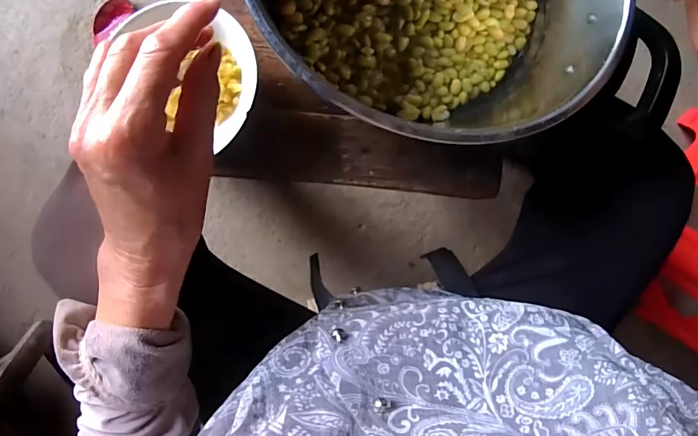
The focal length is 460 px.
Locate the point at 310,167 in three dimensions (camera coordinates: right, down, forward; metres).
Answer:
(-0.034, -0.045, 0.401)

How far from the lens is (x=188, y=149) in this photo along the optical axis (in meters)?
0.210

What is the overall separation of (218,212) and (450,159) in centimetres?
46.3

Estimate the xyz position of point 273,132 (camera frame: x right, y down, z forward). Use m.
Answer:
(-0.065, -0.075, 0.388)

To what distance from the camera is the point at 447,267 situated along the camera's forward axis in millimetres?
492

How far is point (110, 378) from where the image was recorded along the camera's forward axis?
0.241m

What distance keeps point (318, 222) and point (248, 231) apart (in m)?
0.122

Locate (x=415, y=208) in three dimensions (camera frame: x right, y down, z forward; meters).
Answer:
(0.115, -0.017, 0.793)

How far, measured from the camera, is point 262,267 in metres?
0.791

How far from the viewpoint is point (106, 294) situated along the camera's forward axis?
0.789ft

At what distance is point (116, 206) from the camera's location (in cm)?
19.8

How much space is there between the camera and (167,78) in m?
0.184

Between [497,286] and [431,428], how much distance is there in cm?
25.6

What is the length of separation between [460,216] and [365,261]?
189mm

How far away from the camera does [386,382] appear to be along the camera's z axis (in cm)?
24.1

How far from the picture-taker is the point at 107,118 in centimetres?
17.5
